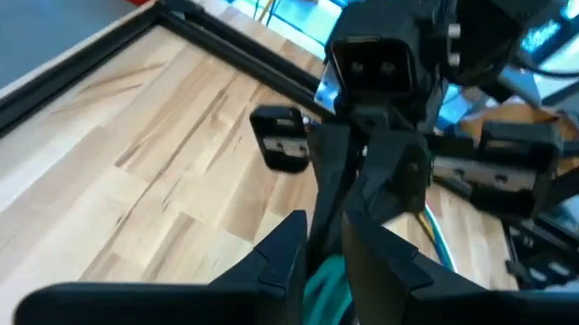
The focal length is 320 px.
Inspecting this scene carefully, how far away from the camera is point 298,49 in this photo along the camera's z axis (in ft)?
2.13

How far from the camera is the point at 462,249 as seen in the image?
52.1 centimetres

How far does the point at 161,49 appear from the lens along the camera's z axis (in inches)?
19.08

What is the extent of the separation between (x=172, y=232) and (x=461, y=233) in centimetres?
47.6

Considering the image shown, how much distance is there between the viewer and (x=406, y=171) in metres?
0.18

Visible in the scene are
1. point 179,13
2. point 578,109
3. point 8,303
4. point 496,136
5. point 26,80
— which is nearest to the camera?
point 496,136

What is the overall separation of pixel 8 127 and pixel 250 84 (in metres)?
0.32

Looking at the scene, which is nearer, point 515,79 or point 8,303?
point 8,303

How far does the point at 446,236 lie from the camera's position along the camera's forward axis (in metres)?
0.52

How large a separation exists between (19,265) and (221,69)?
371mm

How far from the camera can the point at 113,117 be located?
378mm

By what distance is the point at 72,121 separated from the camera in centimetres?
35.2

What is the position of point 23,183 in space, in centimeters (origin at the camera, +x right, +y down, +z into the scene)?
(-25.1, 2.0, 29.4)

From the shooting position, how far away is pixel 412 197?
187 millimetres

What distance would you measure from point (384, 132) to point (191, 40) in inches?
17.63

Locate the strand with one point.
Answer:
(323, 279)

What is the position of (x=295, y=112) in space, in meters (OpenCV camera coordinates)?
(0.004, -0.035, 0.222)

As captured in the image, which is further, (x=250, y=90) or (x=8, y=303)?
(x=250, y=90)
